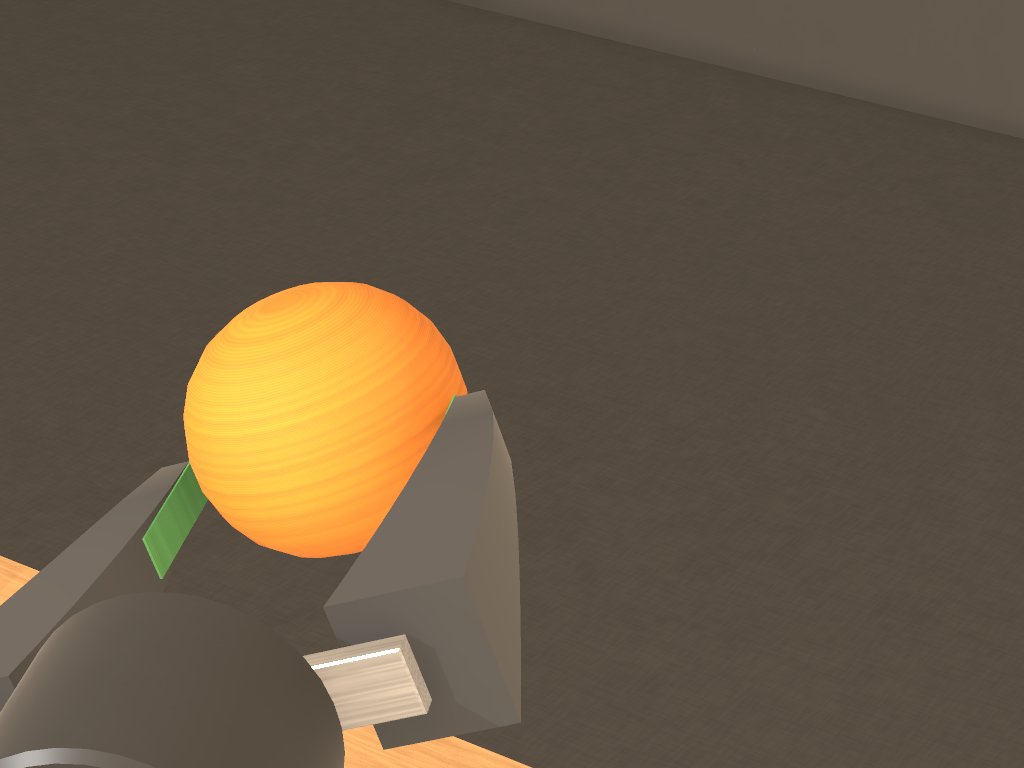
<question>Estimate the camera's range to pixel 741,222. (in meters) Answer in JSON.</question>
<answer>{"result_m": 3.71}</answer>
<question>Let me check the distance from pixel 741,222 to pixel 476,677. (in meters) Answer in JSON.</question>
<answer>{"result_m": 3.25}</answer>
<question>Say the depth of pixel 440,574. (in meters) Answer in JSON.</question>
<answer>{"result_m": 0.49}</answer>
<question>Measured from the camera, is pixel 275,278 farther than pixel 476,677? Answer in JSON.</question>
<answer>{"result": true}</answer>
<question>closest to cam between pixel 658,44 and pixel 122,477? Answer in JSON.</question>
<answer>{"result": "pixel 122,477"}</answer>
<question>Is pixel 193,401 less than 0.34 m away from where the picture was taken? Answer in JSON.</question>
<answer>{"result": false}</answer>
